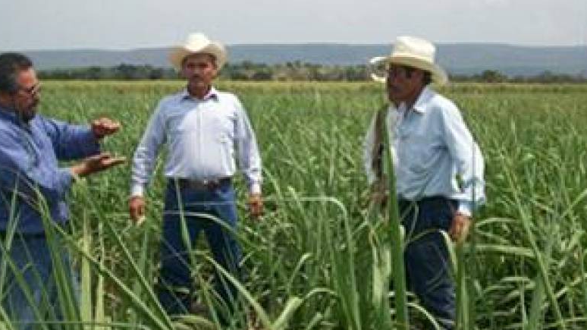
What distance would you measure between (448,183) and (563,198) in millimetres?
499

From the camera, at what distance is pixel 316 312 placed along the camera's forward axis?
2.66 m

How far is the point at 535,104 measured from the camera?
11.8 metres

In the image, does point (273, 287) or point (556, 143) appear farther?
point (556, 143)

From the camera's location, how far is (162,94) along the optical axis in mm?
23609

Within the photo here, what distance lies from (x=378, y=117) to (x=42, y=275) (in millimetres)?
1475

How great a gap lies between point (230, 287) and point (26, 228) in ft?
3.72

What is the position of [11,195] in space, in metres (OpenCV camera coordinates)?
(-1.08, 0.12, 3.08)

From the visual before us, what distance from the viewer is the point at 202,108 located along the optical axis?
415cm

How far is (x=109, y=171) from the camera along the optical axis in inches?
235

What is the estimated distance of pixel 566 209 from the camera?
278 centimetres

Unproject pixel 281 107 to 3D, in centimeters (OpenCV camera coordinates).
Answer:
(-16, -77, 1059)

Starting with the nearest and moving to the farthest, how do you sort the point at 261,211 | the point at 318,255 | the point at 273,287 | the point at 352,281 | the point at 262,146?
the point at 352,281
the point at 273,287
the point at 318,255
the point at 261,211
the point at 262,146

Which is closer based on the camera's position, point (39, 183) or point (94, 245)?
point (39, 183)

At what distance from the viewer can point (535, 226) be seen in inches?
137

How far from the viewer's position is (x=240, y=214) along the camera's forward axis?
494 centimetres

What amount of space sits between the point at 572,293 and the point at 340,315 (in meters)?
0.94

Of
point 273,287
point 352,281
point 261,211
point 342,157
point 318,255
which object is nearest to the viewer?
point 352,281

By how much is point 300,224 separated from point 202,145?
100 centimetres

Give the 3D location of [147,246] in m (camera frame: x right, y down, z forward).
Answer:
(-0.29, 0.16, 1.58)

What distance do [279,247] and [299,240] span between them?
487 millimetres

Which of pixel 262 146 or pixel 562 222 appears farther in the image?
pixel 262 146

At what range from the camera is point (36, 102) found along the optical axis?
3125 millimetres
